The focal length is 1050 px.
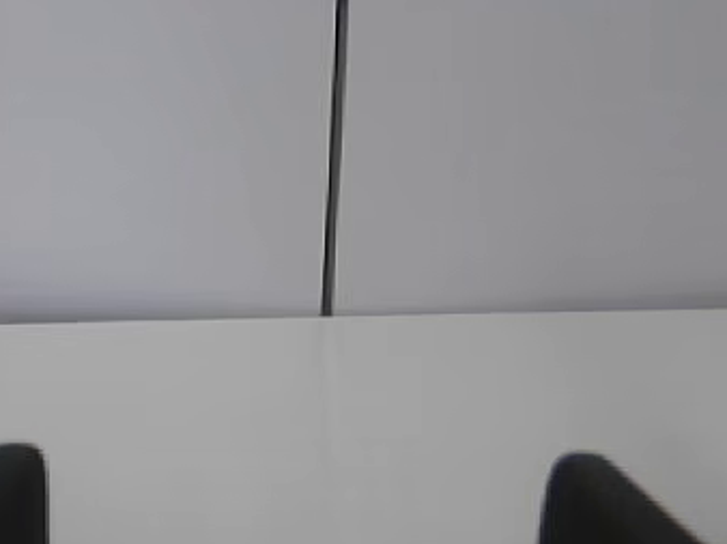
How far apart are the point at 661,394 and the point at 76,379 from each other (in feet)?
1.083

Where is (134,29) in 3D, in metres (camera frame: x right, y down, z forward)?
(-0.128, -0.136, 0.579)

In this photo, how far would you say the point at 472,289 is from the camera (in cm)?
70.1

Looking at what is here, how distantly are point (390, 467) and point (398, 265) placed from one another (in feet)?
0.582

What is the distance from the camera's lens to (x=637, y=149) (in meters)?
0.670

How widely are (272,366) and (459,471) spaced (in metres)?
0.131

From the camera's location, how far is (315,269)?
0.673 meters

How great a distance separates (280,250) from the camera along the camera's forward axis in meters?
0.662

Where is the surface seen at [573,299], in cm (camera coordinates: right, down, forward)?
(13.9, 1.8, 71.8)

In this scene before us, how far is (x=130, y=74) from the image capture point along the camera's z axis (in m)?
0.591

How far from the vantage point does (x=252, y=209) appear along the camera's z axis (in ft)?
2.118

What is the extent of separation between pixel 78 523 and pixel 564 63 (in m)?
0.377

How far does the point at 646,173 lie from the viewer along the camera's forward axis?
680mm

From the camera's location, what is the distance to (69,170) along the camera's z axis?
61.4 centimetres

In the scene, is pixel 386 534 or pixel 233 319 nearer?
pixel 386 534

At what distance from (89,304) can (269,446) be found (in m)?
0.183

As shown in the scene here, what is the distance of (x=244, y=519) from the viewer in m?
0.494

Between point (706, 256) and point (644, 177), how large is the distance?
80 mm

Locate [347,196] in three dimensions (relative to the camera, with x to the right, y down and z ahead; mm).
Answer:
(-10, -47, 652)
